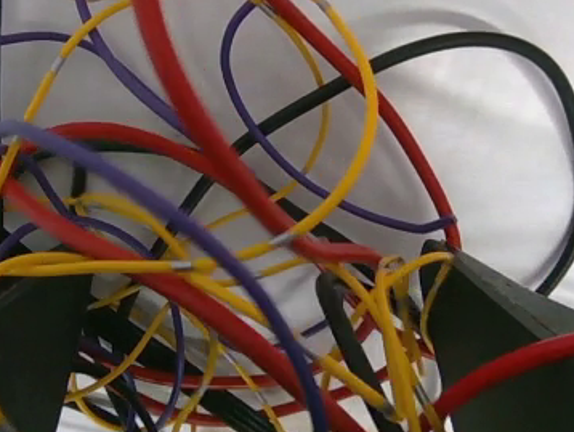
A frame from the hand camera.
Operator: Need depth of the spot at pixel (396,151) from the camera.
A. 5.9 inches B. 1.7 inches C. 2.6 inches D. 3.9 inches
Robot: A.
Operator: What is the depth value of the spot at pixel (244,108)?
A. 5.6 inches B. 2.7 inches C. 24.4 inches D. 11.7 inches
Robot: A.
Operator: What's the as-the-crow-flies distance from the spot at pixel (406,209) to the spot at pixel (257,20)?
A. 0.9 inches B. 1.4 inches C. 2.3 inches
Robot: C.
